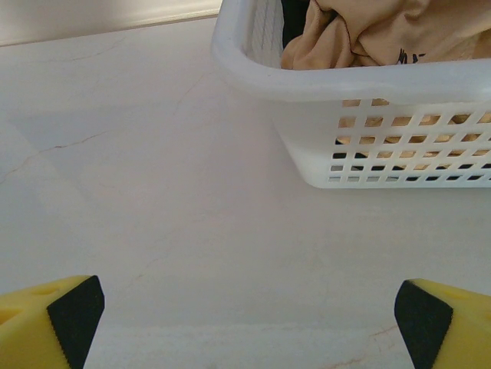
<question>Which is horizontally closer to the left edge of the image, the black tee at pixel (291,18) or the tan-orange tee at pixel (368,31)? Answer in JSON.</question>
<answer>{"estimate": "the black tee"}</answer>
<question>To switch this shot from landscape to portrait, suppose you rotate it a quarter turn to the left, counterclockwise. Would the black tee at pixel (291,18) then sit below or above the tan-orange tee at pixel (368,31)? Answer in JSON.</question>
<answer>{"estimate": "below"}</answer>
